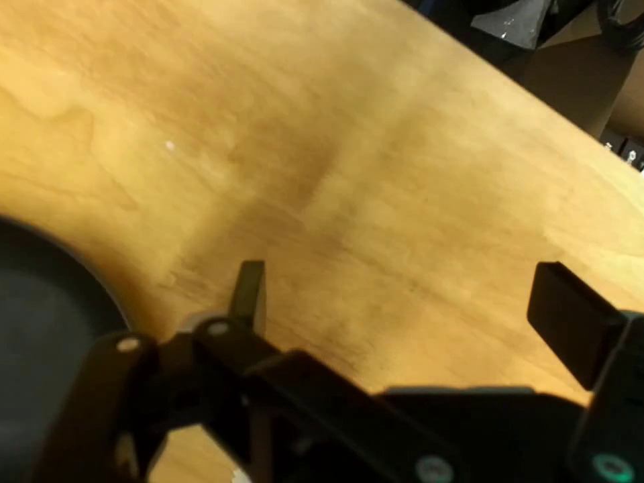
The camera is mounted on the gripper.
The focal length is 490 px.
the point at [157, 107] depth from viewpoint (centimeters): 28.2
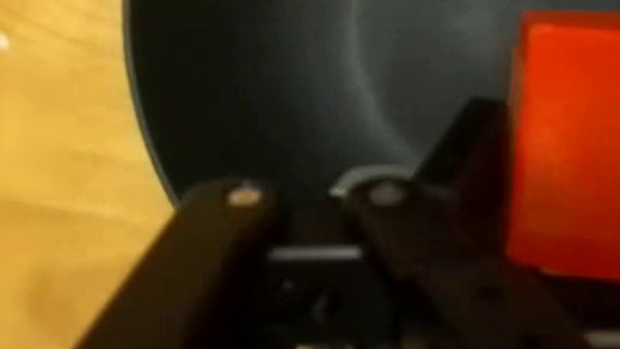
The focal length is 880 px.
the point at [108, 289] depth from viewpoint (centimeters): 29.8
